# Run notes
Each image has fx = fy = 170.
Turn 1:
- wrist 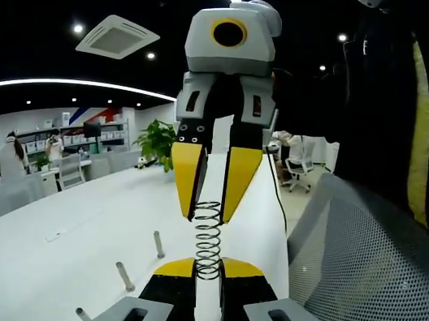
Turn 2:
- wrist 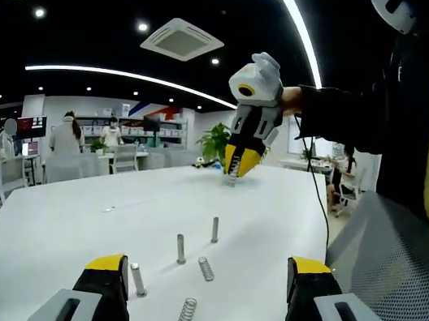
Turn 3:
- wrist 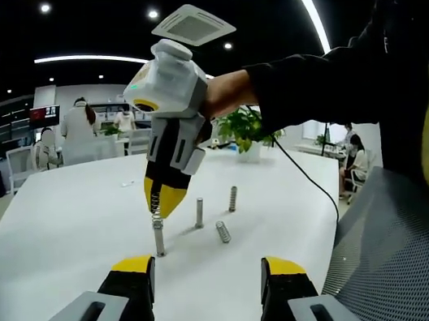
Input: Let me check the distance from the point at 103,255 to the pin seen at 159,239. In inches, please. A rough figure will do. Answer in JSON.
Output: {"result_in": 4}
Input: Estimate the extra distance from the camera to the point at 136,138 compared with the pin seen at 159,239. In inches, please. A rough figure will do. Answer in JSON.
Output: {"result_in": 110}
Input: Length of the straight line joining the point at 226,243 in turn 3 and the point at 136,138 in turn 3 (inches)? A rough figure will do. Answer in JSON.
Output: {"result_in": 125}
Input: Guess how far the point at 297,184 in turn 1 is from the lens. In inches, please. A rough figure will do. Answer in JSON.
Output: {"result_in": 128}
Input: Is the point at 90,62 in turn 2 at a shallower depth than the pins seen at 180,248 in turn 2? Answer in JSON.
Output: {"result": false}
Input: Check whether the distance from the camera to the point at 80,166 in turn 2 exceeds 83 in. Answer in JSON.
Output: {"result": false}
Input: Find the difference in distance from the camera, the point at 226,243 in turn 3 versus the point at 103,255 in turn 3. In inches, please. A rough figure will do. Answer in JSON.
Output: {"result_in": 3}
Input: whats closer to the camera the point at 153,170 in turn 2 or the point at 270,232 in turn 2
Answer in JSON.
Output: {"result": "point at 270,232 in turn 2"}
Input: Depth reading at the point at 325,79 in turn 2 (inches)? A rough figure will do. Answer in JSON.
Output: {"result_in": 126}
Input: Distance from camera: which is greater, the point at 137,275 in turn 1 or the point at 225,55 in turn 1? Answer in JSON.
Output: {"result": "point at 137,275 in turn 1"}
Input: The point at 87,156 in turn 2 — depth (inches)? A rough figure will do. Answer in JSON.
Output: {"result_in": 40}
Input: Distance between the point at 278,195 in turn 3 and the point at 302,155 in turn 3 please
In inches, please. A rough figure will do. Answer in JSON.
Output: {"result_in": 50}
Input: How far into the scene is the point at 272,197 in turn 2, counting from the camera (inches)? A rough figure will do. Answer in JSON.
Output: {"result_in": 28}
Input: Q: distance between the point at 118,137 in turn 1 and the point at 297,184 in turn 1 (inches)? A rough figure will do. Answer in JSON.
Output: {"result_in": 238}
